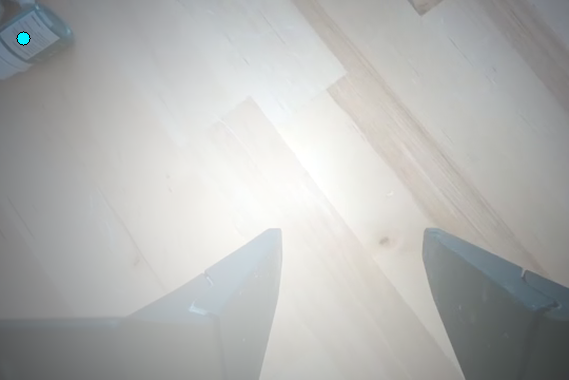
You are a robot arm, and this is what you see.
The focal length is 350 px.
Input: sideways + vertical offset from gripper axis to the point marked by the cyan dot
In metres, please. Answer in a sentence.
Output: The in-plane displacement between the gripper axis and the point marked by the cyan dot amounts to 0.150 m left and 0.065 m up.
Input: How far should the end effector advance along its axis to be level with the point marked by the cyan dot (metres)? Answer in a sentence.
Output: The gripper's remaining advance to be level with the point marked by the cyan dot is 0.075 m.
